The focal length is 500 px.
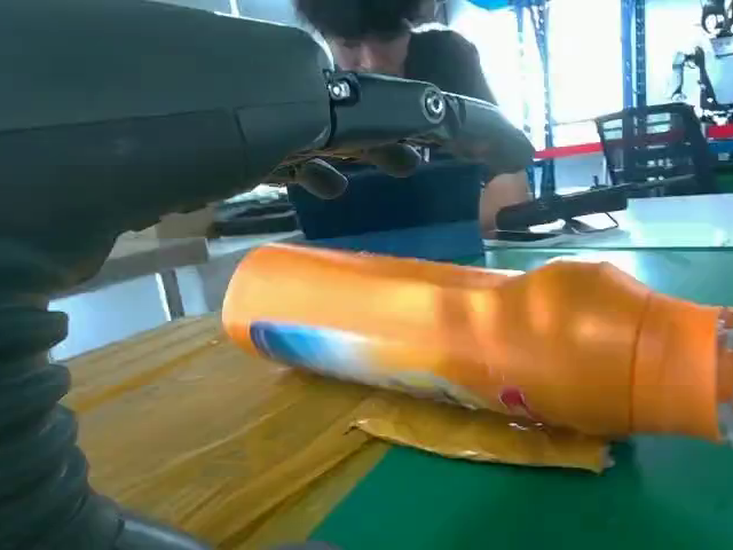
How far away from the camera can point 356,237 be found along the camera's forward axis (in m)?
0.62

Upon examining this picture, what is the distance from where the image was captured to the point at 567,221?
2.397 ft

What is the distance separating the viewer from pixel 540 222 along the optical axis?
704 mm

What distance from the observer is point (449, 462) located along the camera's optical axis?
8.18 inches

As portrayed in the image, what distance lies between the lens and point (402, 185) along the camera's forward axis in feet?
1.90

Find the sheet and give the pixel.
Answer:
(184, 435)

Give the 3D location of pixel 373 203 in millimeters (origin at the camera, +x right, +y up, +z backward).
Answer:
(10, 86, -596)

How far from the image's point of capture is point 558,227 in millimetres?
721

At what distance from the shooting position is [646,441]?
0.20 meters

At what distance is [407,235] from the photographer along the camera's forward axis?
601mm
